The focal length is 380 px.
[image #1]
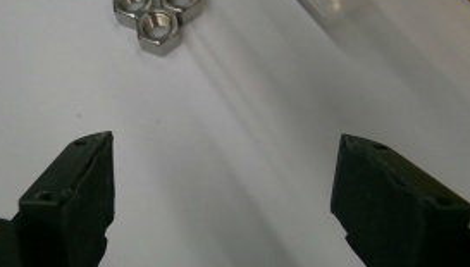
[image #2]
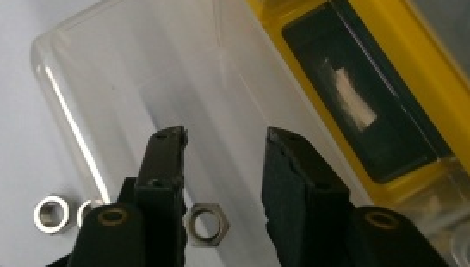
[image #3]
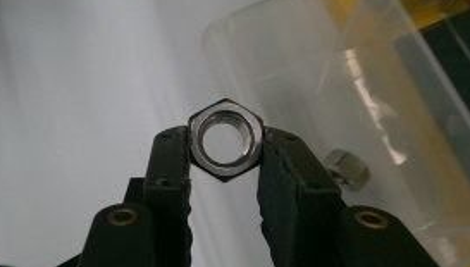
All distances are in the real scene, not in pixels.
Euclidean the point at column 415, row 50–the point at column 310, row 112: 9.5 centimetres
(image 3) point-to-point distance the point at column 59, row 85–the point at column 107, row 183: 8.3 centimetres
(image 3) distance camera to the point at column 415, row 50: 16.2 centimetres
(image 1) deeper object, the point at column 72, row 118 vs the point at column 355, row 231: the point at column 72, row 118
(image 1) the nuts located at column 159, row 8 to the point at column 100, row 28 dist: 3.6 centimetres
